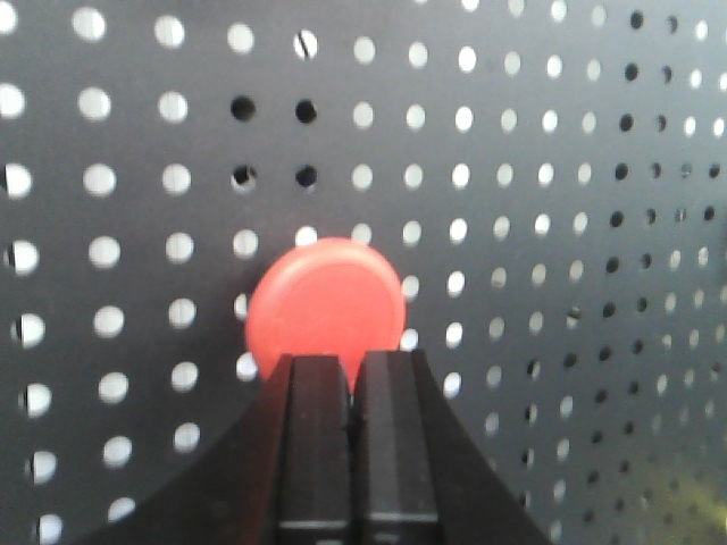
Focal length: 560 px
Find the red button and give the pixel.
(326,298)
Quick check: how far is the spot at (663,411) from the spot at (297,223), in centimetres?
18.2
